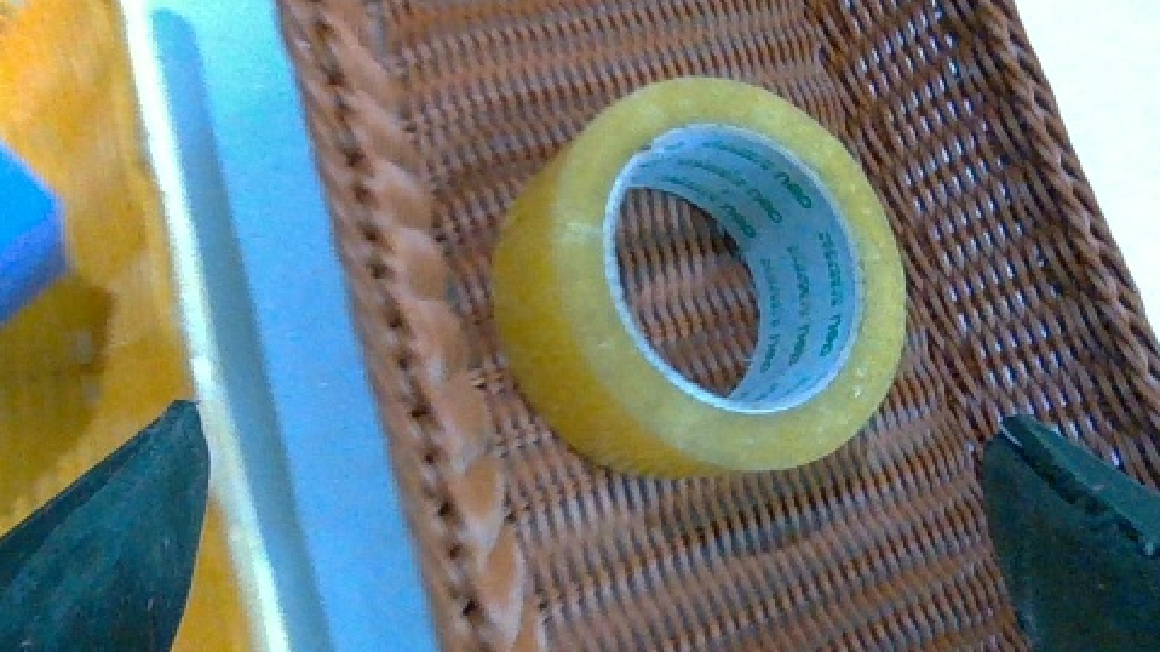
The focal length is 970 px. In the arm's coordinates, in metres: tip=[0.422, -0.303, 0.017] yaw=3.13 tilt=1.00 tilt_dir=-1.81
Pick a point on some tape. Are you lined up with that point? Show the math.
Tape: pixel (701, 279)
Where the gripper would land if lowered vertically: (278, 593)
Offset right in the image ≈ 0.125 m
Offset up in the image ≈ 0.103 m
Image right, in the arm's axes = (cos(yaw), sin(yaw)) = (cos(3.13), sin(3.13)) = (-1.000, 0.012)
Image up, in the arm's axes = (-sin(yaw), cos(yaw)) = (-0.012, -1.000)
Move = offset right × image right + offset up × image up = 0.125 × (-1.000, 0.012) + 0.103 × (-0.012, -1.000) = (-0.126, -0.101) m
Goal = tip + move = (0.422, -0.303) + (-0.126, -0.101) = (0.296, -0.404) m
Distance to move = √((-0.126)² + (-0.101)²) = 0.161 m
Lined up (within 0.02 m)? 0.161 ≥ 0.02, so no
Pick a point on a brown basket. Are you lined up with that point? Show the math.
Brown basket: pixel (381, 204)
Where the gripper would land if lowered vertically: (278, 593)
Offset right in the image ≈ 0.003 m
Offset up in the image ≈ 0.084 m
Image right, in the arm's axes = (cos(yaw), sin(yaw)) = (cos(3.13), sin(3.13)) = (-1.000, 0.012)
Image up, in the arm's axes = (-sin(yaw), cos(yaw)) = (-0.012, -1.000)
Move = offset right × image right + offset up × image up = 0.003 × (-1.000, 0.012) + 0.084 × (-0.012, -1.000) = (-0.004, -0.084) m
Goal = tip + move = (0.422, -0.303) + (-0.004, -0.084) = (0.418, -0.387) m
Distance to move = √((-0.004)² + (-0.084)²) = 0.084 m
Lined up (within 0.02 m)? 0.084 ≥ 0.02, so no
